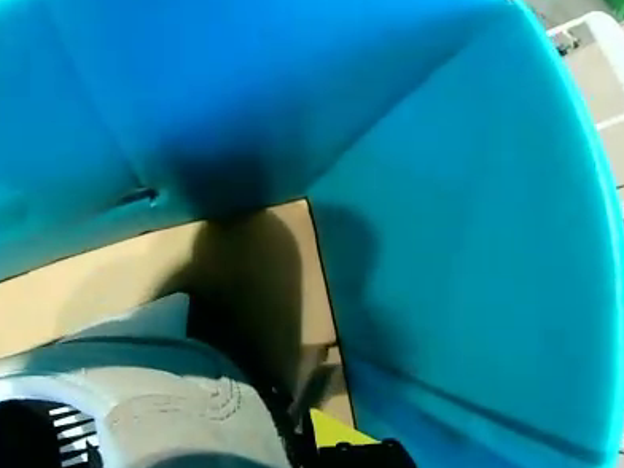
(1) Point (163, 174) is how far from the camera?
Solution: around 3.4 inches
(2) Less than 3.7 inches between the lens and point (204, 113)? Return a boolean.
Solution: true
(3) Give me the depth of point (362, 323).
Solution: around 5.2 inches
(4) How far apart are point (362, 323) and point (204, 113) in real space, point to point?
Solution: around 3.9 inches
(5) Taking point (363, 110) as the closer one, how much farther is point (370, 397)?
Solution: around 2.1 inches
